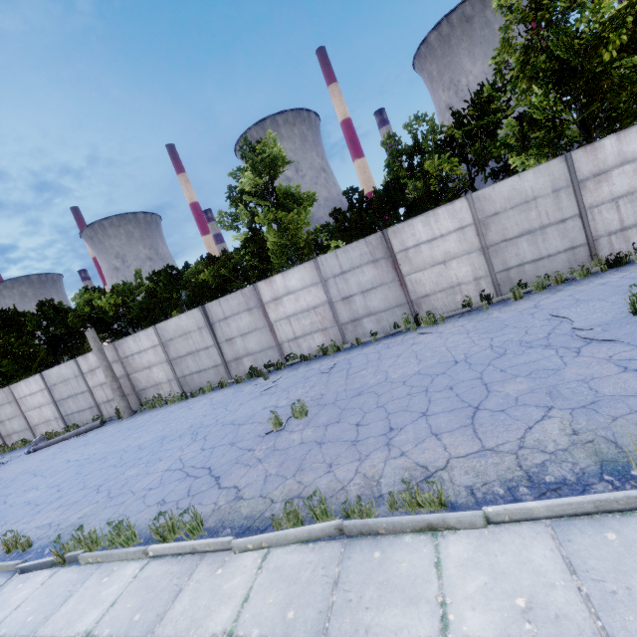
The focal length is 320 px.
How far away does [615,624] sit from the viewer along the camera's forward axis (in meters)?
2.08

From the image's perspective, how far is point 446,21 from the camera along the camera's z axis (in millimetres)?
64875

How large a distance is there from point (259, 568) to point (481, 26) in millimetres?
91230

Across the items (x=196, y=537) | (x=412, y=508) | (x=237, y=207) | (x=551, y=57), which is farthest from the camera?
(x=237, y=207)

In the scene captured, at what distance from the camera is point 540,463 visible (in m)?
3.58

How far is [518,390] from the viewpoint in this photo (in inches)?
203

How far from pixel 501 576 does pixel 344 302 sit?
1043cm

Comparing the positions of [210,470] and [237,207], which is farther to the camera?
[237,207]

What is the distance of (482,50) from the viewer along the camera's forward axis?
6419 cm

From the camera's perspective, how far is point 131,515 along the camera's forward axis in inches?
235

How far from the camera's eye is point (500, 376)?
19.1ft

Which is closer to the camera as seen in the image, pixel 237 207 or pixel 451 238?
pixel 451 238

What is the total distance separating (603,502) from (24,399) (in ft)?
85.7

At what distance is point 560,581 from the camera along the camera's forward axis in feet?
7.95

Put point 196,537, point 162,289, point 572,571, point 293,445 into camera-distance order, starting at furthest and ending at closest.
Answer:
point 162,289 > point 293,445 > point 196,537 > point 572,571

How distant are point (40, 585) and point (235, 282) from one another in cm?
1364

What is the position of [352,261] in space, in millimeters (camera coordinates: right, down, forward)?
(1321, -2201, 12250)

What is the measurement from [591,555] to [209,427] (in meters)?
8.79

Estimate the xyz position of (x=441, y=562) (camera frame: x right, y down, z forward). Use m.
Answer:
(1.12, 2.23, 2.91)

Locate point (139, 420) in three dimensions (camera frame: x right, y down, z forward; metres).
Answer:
(-7.88, 4.50, 14.04)

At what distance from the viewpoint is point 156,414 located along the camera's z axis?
13922mm

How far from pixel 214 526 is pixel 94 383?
16.5 m

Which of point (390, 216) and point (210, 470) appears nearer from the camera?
point (210, 470)
